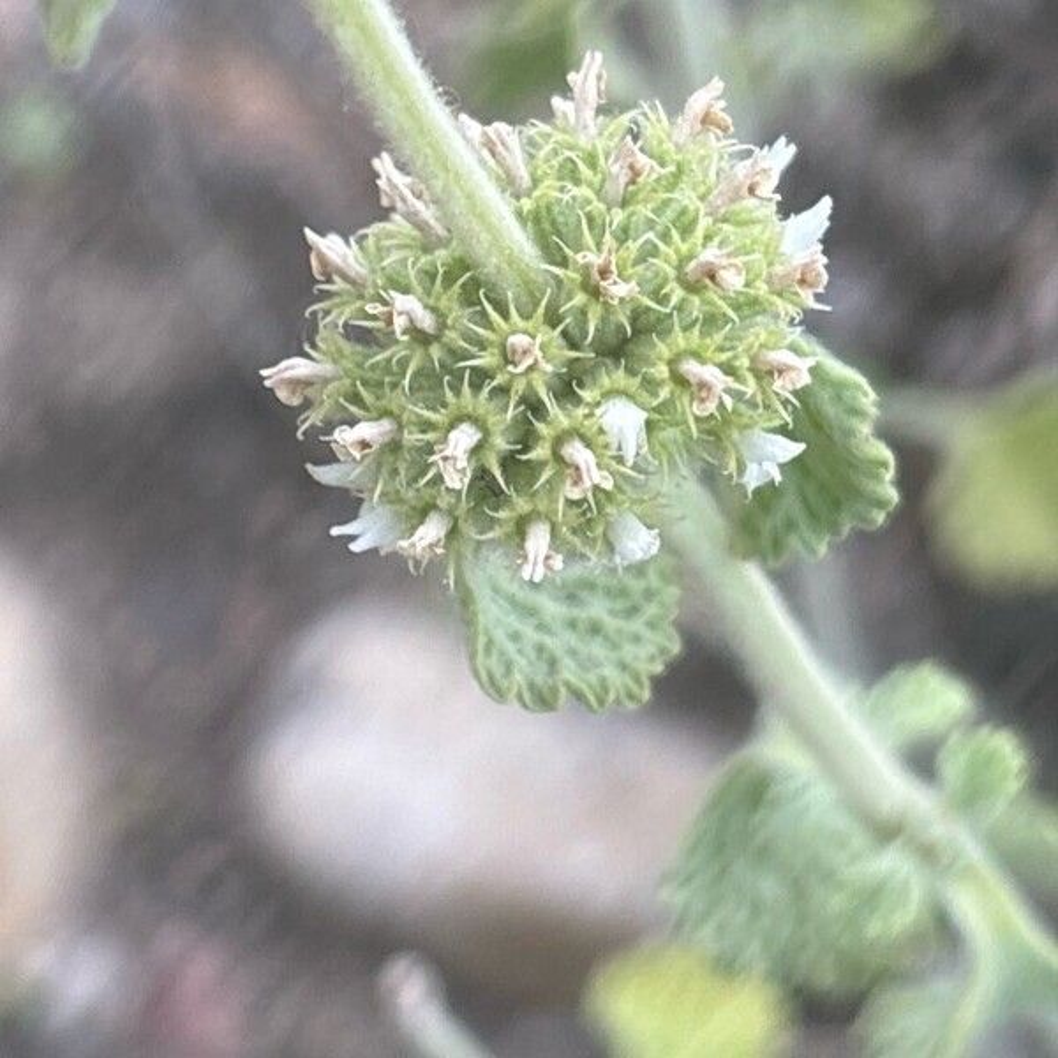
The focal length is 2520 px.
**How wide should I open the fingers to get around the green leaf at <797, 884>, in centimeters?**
1.0 centimeters

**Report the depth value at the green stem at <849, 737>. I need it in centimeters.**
9.8 centimeters

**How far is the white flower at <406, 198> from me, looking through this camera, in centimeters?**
8.3 centimeters

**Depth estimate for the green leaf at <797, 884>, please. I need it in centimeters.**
10.1 centimeters

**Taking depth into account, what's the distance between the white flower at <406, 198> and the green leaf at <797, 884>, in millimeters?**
35 millimeters

